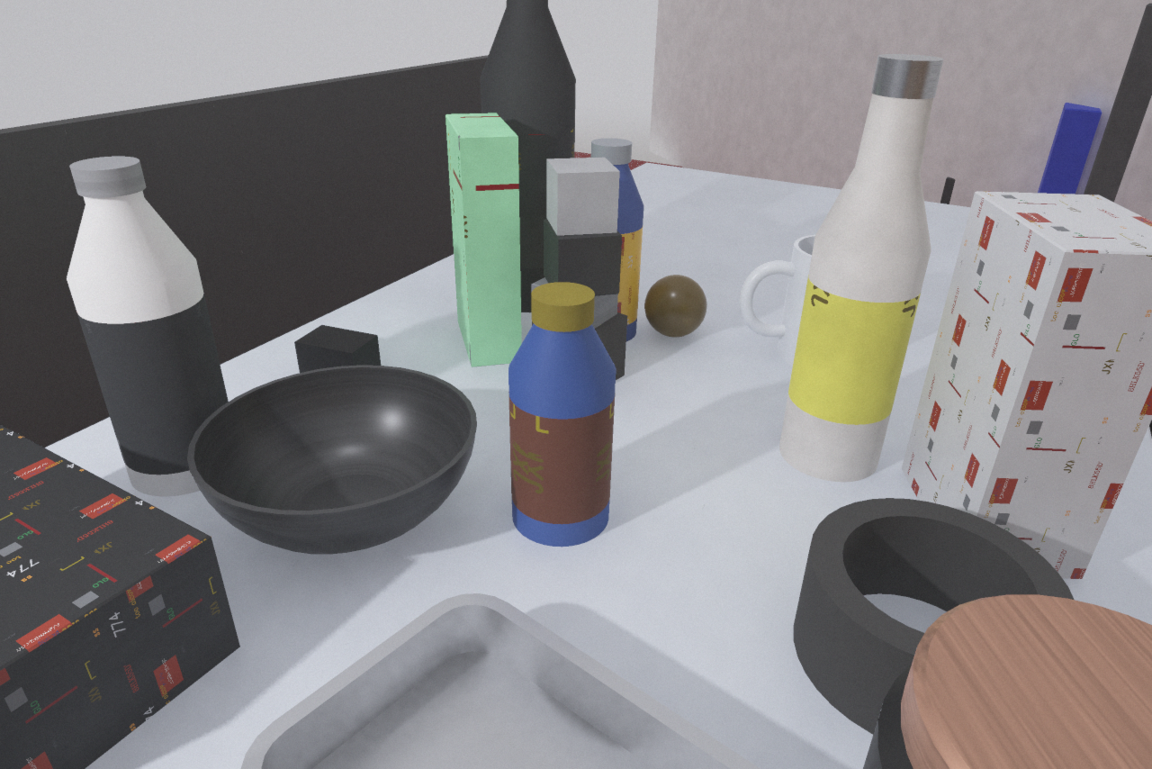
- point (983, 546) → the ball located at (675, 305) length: 12.1 inches
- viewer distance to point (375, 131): 40.7 inches
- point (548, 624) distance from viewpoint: 14.2 inches
